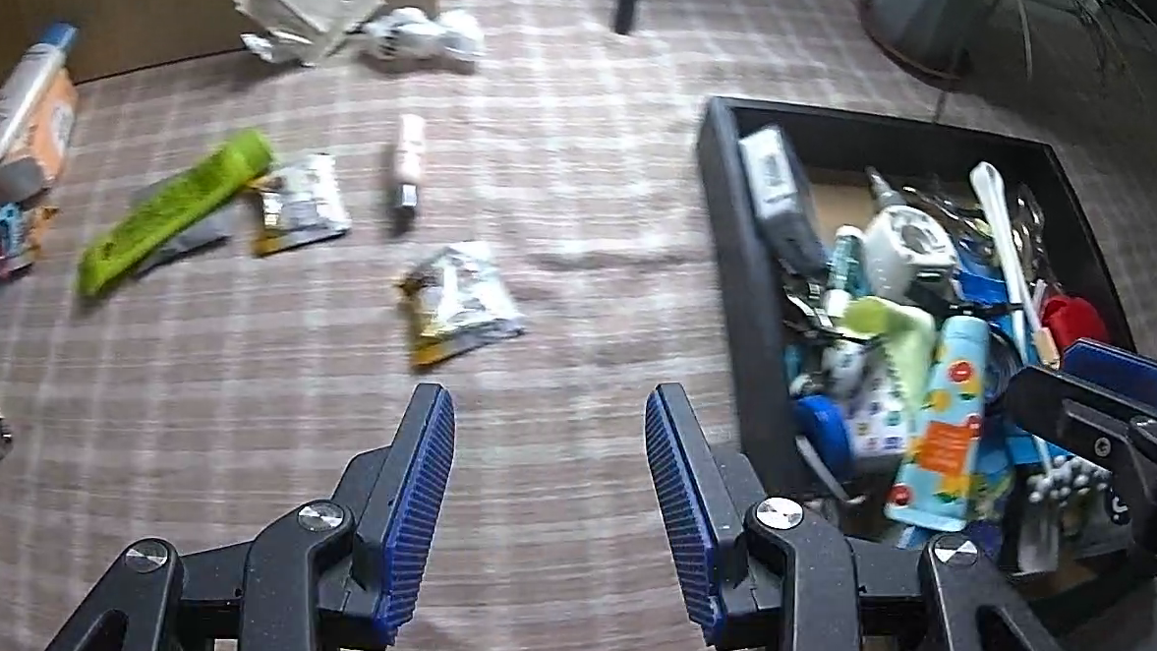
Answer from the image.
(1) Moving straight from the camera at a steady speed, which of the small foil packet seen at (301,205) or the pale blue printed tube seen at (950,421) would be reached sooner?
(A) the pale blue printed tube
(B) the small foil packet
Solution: A
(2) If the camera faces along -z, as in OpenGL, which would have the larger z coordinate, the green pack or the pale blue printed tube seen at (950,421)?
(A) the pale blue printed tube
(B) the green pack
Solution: A
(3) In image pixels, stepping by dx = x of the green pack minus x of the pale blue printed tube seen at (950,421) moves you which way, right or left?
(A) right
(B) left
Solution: B
